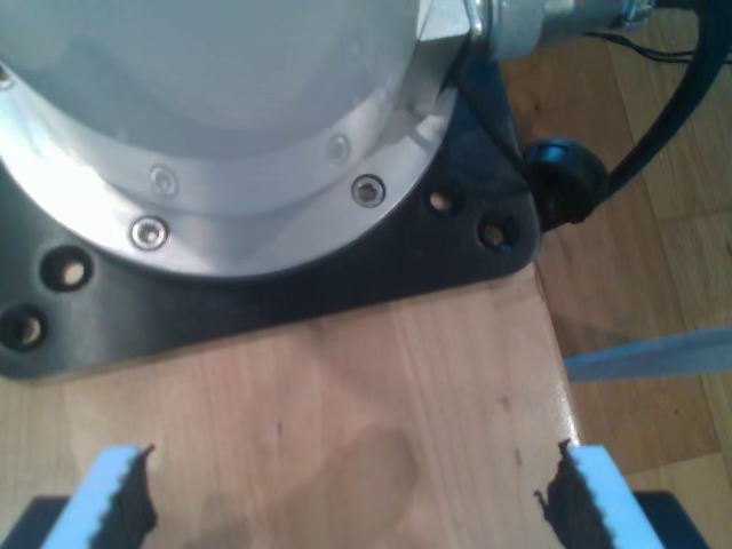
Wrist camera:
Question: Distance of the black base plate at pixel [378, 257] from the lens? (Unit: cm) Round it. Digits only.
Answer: 17

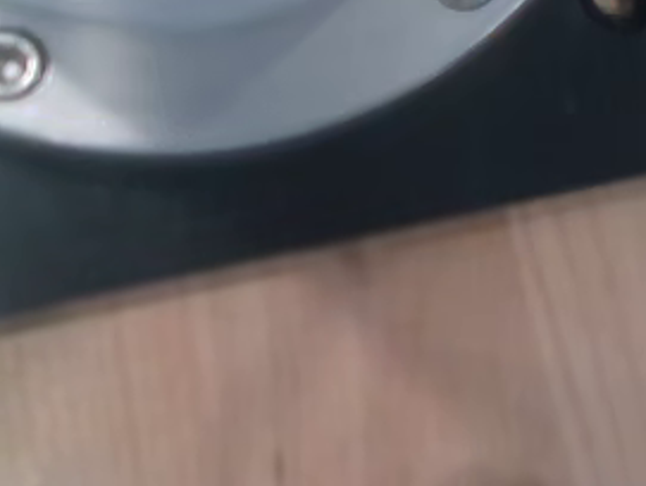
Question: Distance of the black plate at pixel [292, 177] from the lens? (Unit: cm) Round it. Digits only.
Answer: 17

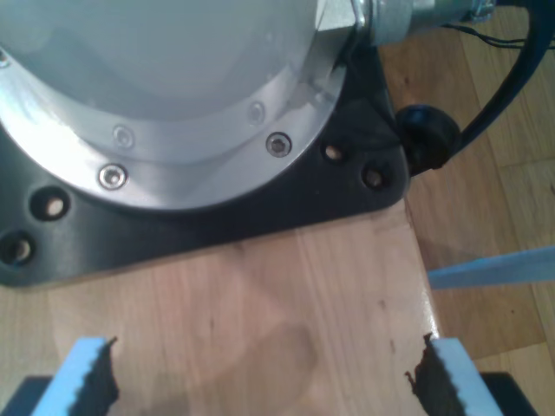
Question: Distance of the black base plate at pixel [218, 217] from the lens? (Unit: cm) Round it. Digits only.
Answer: 16

